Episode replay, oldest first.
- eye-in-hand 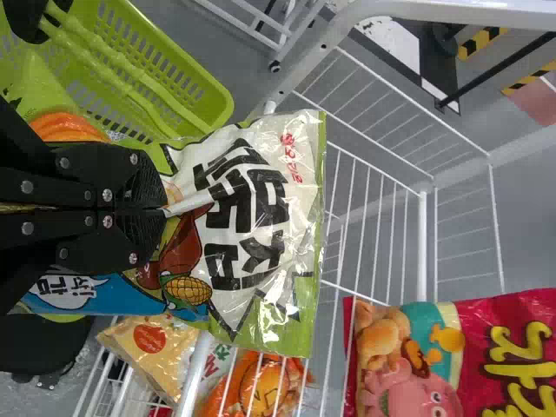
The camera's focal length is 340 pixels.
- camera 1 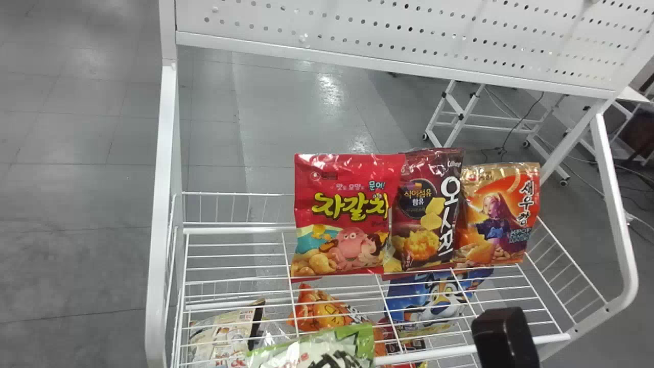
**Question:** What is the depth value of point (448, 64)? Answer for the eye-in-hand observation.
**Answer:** That's 2.85 meters.

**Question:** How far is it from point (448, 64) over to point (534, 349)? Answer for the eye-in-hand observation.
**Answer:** Roughly 3.16 meters in a straight line.

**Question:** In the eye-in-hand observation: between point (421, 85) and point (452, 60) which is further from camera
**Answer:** I'd go with point (452, 60).

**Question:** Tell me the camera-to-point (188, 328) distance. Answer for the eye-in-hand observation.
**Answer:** Depth: 0.46 meters.

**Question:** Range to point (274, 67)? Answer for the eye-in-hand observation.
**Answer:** Looks like 1.69 meters.

